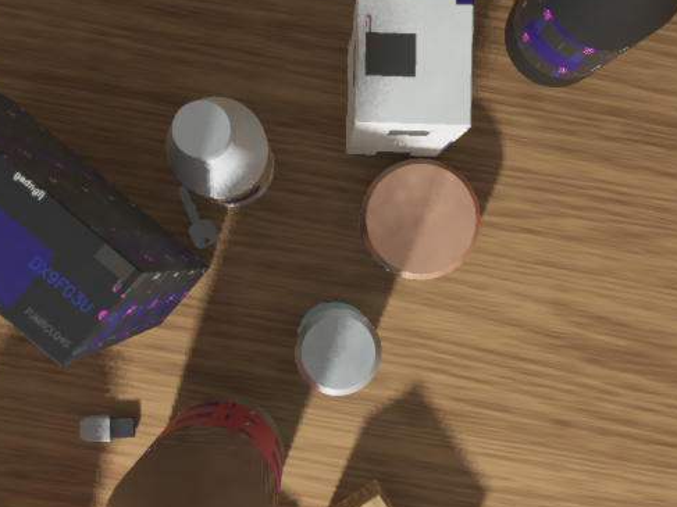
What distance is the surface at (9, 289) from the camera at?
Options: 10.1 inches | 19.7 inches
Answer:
19.7 inches
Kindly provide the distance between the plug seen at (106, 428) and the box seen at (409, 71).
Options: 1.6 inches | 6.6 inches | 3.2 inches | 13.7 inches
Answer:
13.7 inches
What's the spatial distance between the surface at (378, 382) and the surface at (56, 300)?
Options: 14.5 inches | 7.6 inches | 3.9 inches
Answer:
14.5 inches
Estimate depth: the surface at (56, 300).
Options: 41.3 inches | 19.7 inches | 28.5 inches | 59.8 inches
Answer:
19.7 inches
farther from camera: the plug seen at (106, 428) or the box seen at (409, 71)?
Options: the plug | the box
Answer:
the plug
